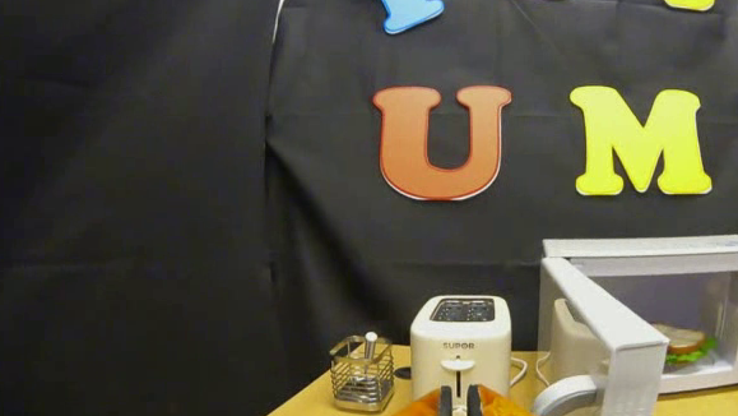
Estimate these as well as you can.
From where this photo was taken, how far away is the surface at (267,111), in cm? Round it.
93 cm
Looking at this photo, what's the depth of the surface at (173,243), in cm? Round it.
71 cm
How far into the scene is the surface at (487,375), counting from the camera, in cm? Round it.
40 cm
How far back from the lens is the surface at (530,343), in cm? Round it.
77 cm
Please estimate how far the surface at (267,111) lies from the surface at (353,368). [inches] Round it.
27 in
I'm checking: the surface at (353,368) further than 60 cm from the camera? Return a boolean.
false
